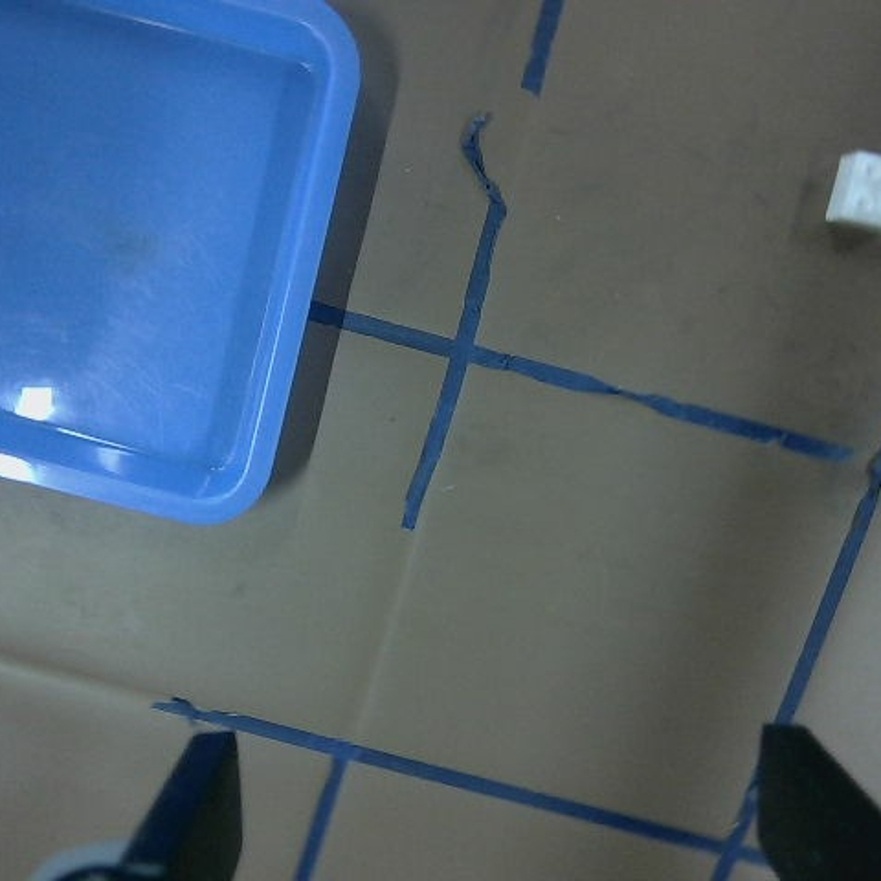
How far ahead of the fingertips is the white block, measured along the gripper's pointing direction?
About 10.9 in, forward only.
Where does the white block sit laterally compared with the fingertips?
Approximately 8.1 in to the right.
